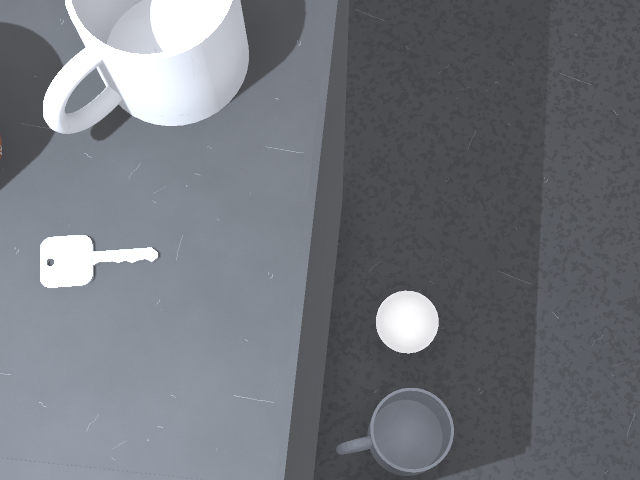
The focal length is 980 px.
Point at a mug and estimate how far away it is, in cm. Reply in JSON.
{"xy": [157, 78], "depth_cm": 45.2}
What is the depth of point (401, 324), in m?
1.04
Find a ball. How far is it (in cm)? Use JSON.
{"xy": [407, 321], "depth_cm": 104.0}
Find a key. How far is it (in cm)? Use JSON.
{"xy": [80, 260], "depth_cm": 48.4}
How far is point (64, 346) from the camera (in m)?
0.47
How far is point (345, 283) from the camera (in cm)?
112.2
